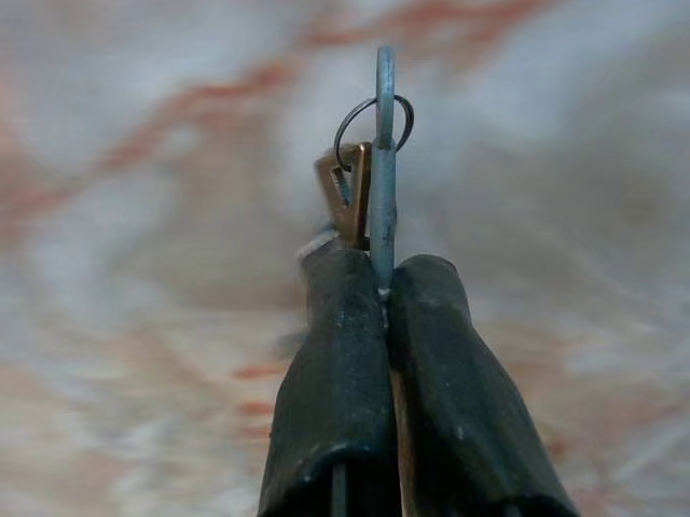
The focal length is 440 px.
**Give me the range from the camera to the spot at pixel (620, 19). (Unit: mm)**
111 mm

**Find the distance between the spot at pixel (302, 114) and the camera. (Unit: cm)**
11.6 cm

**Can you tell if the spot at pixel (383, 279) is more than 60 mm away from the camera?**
yes

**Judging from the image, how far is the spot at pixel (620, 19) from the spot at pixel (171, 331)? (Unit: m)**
0.166 m

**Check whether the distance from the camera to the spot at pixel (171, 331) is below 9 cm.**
no

